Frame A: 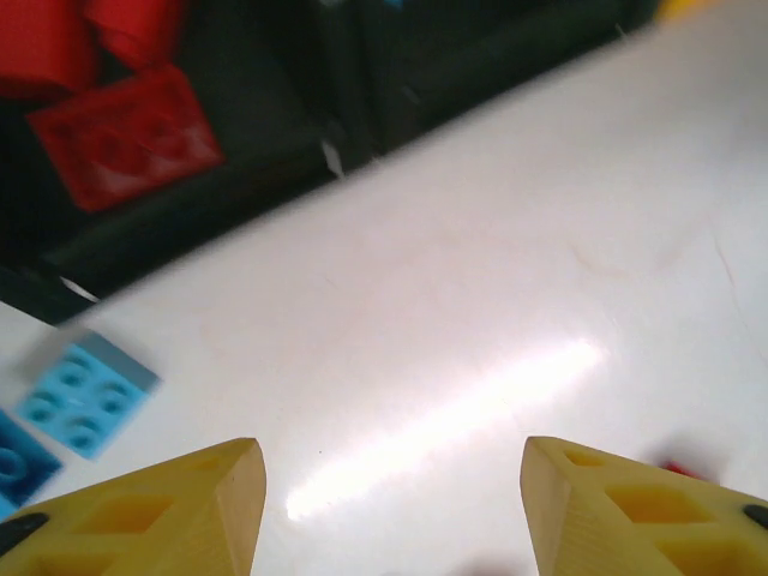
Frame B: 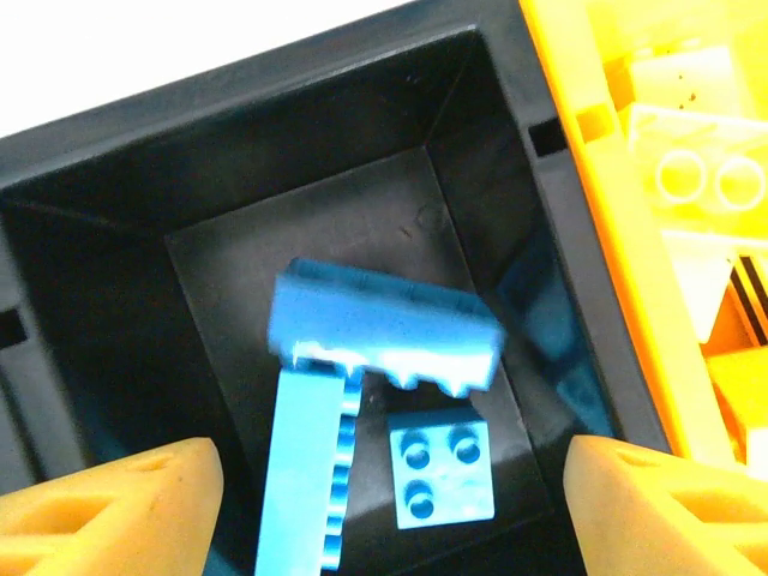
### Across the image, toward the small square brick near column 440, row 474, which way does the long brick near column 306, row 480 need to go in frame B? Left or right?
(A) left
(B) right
B

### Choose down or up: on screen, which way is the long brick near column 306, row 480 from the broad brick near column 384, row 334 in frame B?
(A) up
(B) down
B

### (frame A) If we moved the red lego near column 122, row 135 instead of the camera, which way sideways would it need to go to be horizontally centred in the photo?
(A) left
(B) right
B

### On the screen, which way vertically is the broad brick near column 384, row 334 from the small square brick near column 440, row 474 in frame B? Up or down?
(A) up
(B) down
A

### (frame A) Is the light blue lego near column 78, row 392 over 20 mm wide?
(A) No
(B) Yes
B

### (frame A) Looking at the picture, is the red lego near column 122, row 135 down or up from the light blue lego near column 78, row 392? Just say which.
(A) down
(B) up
B

